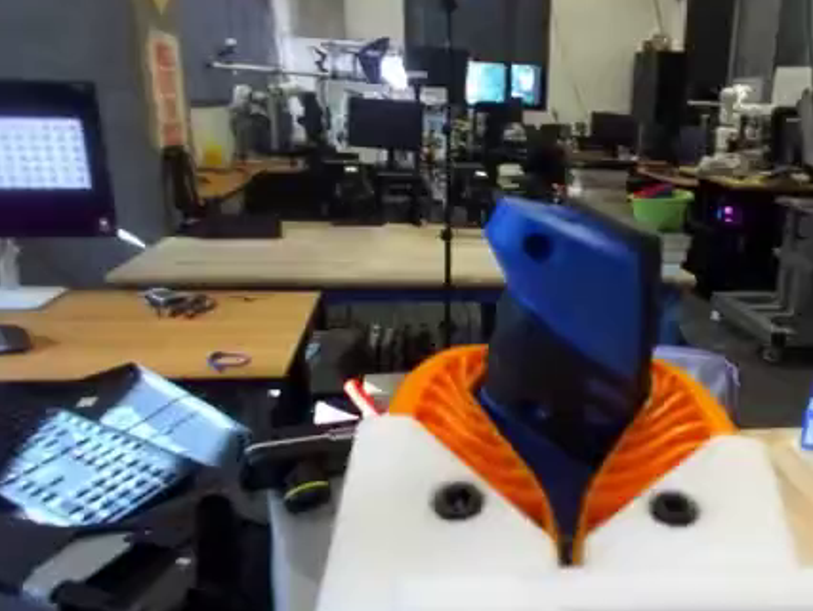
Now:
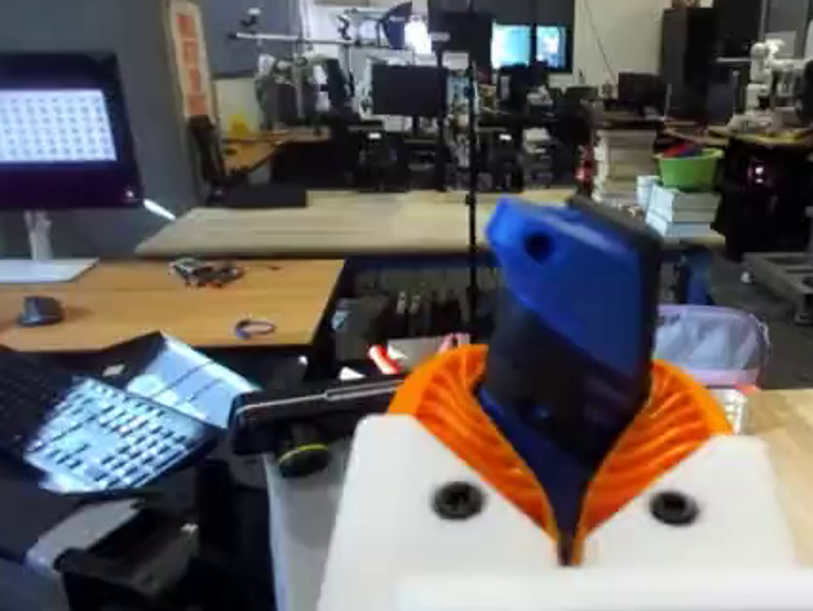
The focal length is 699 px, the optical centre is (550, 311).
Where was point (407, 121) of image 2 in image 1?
[382, 154]
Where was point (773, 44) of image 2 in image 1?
[741, 90]
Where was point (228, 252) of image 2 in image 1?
[200, 283]
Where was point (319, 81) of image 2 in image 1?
[295, 112]
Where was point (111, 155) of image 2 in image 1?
[86, 184]
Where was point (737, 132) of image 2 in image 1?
[706, 173]
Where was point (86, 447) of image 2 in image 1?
[60, 480]
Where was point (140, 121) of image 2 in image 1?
[113, 148]
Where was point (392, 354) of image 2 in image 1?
[367, 388]
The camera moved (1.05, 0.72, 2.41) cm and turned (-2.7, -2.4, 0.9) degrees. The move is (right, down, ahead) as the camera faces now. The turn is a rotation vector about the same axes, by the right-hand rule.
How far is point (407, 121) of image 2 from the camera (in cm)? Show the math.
In image 1: (382, 154)
Lens distortion: small
With the camera's turn undone = (382, 154) rotated by (2.7, 2.4, -0.9) degrees = (408, 123)
Disparity in y = 123 − 121 = 2 px, too small to triangulate
Estimated depth ≈ 419.5 cm
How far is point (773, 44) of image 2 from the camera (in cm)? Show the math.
In image 1: (741, 90)
Lens distortion: small
With the camera's turn undone = (741, 90) rotated by (2.7, 2.4, -0.9) degrees = (772, 47)
Disparity in y = 47 − 44 = 3 px, too small to triangulate
Estimated depth ≈ 502.6 cm
